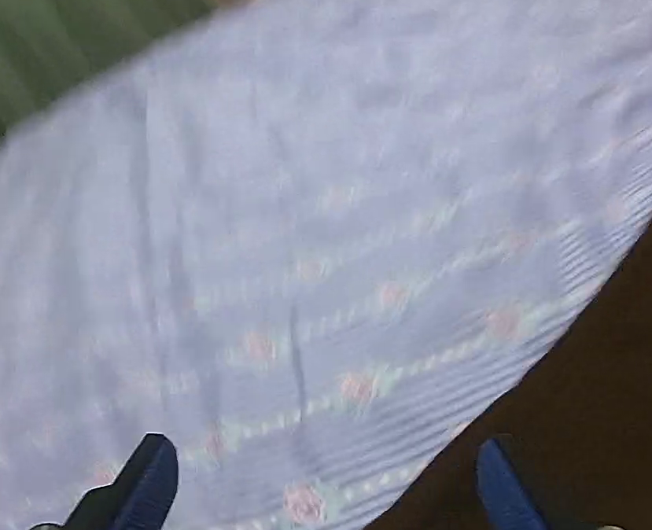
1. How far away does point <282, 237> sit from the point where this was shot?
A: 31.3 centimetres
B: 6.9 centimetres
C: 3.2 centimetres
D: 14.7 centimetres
A
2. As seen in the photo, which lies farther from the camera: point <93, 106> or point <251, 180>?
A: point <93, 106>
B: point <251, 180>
A
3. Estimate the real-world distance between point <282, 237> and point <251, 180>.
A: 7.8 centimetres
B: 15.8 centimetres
A
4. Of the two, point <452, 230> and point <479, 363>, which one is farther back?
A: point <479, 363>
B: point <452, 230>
B
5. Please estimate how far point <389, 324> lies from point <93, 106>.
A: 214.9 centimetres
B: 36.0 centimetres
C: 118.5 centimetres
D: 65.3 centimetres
D
